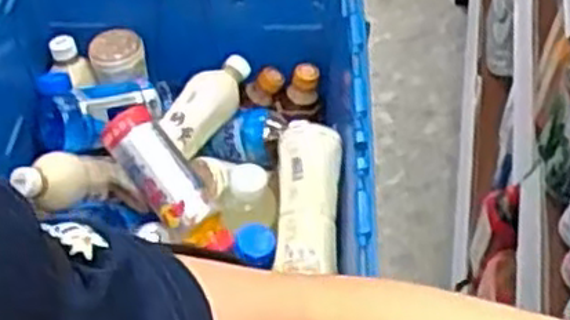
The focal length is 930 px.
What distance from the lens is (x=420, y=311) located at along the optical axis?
0.355 meters

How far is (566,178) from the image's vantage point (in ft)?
3.916

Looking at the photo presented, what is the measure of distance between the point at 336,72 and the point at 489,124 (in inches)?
27.49

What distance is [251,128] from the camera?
109.8 centimetres

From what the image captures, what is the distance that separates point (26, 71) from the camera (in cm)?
111.0

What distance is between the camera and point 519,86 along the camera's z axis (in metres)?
1.706

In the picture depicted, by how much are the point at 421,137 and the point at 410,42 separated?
0.942 ft

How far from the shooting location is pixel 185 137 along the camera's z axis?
1.043m

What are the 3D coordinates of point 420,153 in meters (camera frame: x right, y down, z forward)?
(0.274, -0.012, 1.880)

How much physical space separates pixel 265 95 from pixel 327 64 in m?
0.085

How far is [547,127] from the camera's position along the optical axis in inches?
49.67

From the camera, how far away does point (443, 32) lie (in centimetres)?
215.1

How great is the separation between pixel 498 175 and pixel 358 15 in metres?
0.654

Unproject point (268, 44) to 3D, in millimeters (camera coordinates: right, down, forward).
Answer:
(-20, -140, 1130)

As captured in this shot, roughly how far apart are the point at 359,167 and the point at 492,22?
99.6 centimetres

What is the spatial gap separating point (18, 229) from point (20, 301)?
2.1cm

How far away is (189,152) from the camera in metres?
1.053

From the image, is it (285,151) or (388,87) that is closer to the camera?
(285,151)

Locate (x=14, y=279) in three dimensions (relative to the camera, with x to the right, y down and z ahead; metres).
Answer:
(-0.079, 0.035, 0.268)
